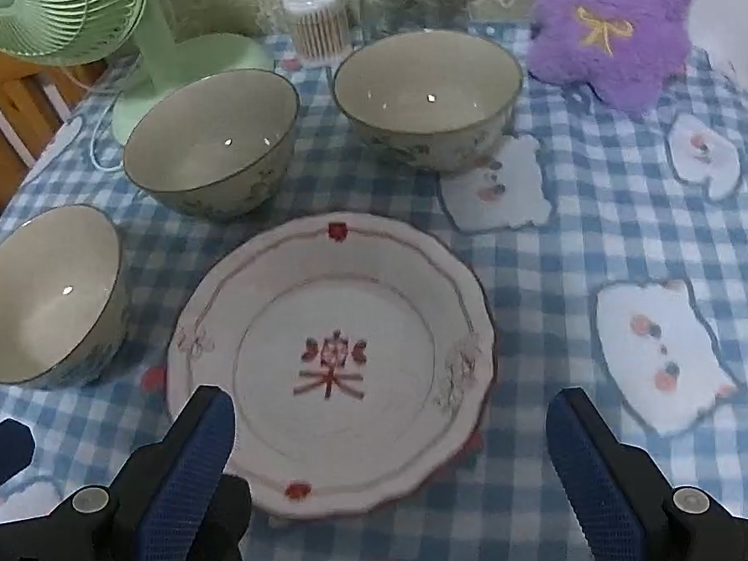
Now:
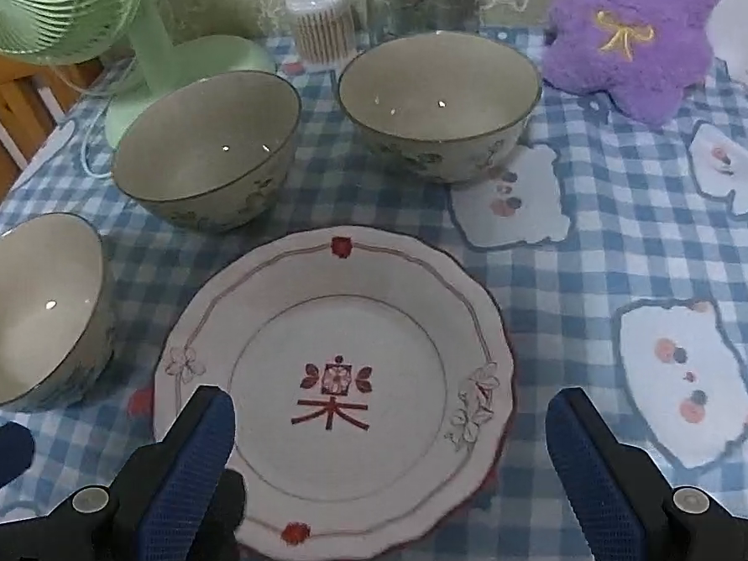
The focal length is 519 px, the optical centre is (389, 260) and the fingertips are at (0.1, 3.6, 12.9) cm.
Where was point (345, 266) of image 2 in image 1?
[341, 249]
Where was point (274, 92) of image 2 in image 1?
[273, 90]
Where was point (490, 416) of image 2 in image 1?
[473, 383]
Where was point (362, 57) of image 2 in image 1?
[356, 55]
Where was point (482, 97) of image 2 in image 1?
[468, 92]
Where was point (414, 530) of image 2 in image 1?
[405, 485]
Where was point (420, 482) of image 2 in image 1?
[411, 442]
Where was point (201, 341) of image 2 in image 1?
[210, 320]
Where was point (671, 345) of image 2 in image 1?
[645, 321]
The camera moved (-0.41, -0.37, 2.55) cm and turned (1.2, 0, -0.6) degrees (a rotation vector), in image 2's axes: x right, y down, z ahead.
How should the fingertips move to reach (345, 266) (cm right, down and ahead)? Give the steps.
In image 1: (341, 249)
Lens distortion: small
Without the rotation = (341, 249) rotated by (-1.2, 0, 0.6) degrees = (341, 259)
Disparity in y = 259 - 266 = -7 px, too small to triangulate
Estimated depth ≈ 28.6 cm
Right of the camera = (x - centre x) * depth / focal length = (345 - 389) * 28.6 / 519 = -2.4 cm
Down from the camera = (y - centre y) * depth / focal length = (266 - 260) * 28.6 / 519 = 0.3 cm
From the fingertips = (right, down, depth) - fingertips = (-2.4, 0.3, 28.6) - (0.1, 3.6, 12.9) = (-2.5, -3.3, 15.7) cm
Is that point where the fingertips would close? no
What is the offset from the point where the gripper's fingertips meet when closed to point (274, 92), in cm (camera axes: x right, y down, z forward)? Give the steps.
In image 1: (273, 90)
Lens distortion: small
Without the rotation = (273, 90) rotated by (-1.2, 0, 0.6) degrees = (275, 101)
Disparity in y = 101 - 92 = 9 px, too small to triangulate
Estimated depth ≈ 32.4 cm
Right of the camera ≈ -7.6 cm
Down from the camera ≈ -11.1 cm
From the fingertips = (right, down, depth) - fingertips = (-7.6, -11.1, 32.4) - (0.1, 3.6, 12.9) = (-7.7, -14.7, 19.5) cm
Is that point where the fingertips would close? no
